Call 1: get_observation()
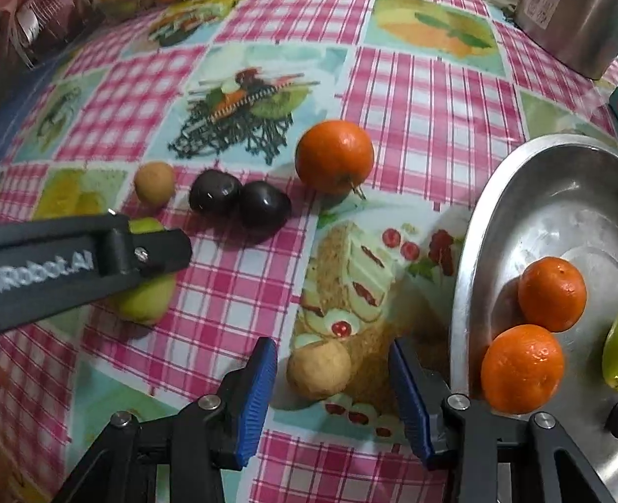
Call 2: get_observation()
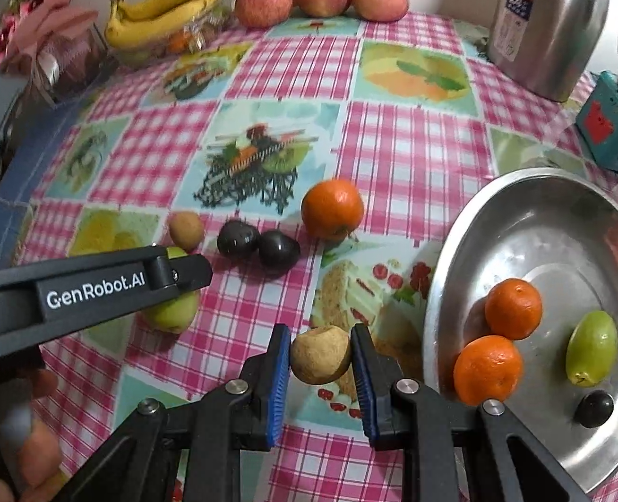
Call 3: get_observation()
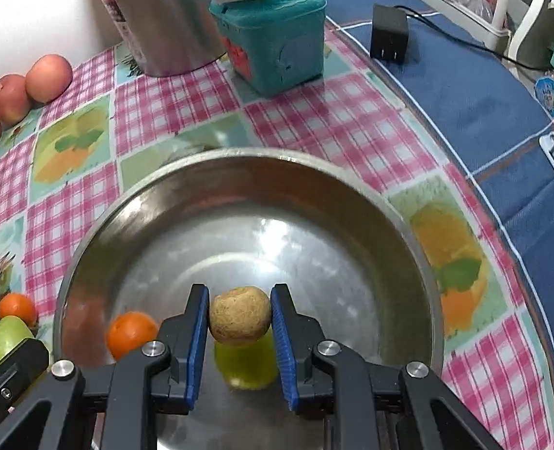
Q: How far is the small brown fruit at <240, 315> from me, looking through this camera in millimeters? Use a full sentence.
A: As far as I can tell, the small brown fruit at <240, 315> is 105 millimetres from the camera.
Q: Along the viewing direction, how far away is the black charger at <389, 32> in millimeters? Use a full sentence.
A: The z-distance from the camera to the black charger at <389, 32> is 228 millimetres.
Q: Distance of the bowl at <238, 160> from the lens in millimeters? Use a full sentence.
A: From the lens, the bowl at <238, 160> is about 187 millimetres away.
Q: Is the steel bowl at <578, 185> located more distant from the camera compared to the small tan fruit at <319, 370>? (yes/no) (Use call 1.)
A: yes
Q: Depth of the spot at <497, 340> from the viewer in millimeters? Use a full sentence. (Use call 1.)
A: The spot at <497, 340> is at a depth of 106 millimetres.
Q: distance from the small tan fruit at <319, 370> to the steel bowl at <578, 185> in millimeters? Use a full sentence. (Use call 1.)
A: The distance of the small tan fruit at <319, 370> from the steel bowl at <578, 185> is about 187 millimetres.
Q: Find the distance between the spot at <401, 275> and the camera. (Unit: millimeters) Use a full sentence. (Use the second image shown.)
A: From the lens, the spot at <401, 275> is about 170 millimetres away.
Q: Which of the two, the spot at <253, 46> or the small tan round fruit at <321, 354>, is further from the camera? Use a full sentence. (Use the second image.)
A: Comparing how far the spot at <253, 46> and the small tan round fruit at <321, 354> are from the camera, the farther is the spot at <253, 46>.
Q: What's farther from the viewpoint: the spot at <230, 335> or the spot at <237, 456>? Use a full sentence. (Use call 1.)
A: Of the spot at <230, 335> and the spot at <237, 456>, the camera is farther from the spot at <230, 335>.
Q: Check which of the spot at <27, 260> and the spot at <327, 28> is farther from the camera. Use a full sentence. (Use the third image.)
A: In terms of distance to the camera, between the spot at <27, 260> and the spot at <327, 28> the larger belongs to the spot at <327, 28>.
